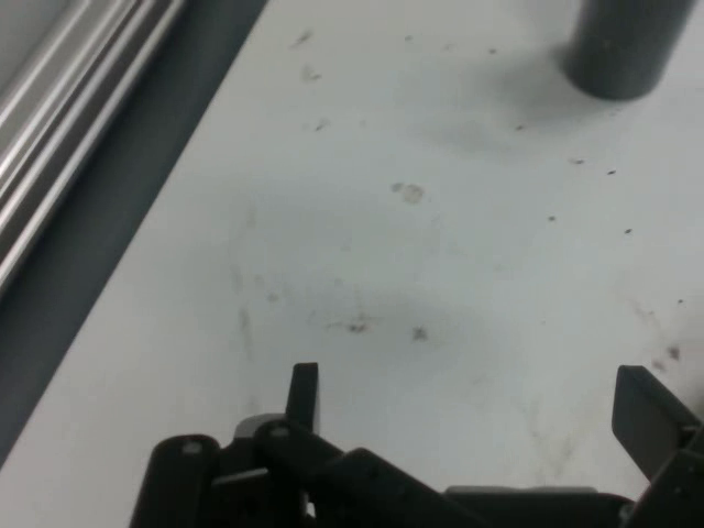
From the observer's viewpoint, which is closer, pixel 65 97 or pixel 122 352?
pixel 122 352

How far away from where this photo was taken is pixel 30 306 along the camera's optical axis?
502mm

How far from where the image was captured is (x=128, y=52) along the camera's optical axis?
0.581 m

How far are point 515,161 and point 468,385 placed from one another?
15.3 cm

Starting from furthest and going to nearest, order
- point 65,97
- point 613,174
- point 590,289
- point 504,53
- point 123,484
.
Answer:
1. point 65,97
2. point 504,53
3. point 613,174
4. point 590,289
5. point 123,484

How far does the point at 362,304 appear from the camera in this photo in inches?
15.00

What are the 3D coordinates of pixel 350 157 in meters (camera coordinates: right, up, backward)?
(-0.001, 0.069, -0.434)

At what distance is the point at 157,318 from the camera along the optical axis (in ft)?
1.268

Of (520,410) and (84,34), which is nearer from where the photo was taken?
(520,410)

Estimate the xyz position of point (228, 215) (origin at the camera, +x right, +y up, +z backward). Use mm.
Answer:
(-78, 31, -419)

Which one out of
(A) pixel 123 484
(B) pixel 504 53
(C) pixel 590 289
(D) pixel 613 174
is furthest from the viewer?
(B) pixel 504 53

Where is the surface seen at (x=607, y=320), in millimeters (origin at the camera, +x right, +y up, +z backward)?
(139, -31, -365)

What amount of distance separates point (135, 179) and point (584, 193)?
0.376 m

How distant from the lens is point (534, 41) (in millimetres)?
471

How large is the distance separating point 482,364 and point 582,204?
122mm

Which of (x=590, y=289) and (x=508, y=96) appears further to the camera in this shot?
(x=508, y=96)

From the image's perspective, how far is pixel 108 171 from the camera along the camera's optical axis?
58.2cm

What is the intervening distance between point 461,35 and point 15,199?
340 millimetres

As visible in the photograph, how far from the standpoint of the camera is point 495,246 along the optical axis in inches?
15.48

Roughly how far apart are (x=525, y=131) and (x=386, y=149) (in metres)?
0.090

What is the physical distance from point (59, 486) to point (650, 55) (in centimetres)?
41.3

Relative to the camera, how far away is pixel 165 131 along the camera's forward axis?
1.999 feet

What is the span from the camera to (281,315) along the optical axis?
38.1 centimetres
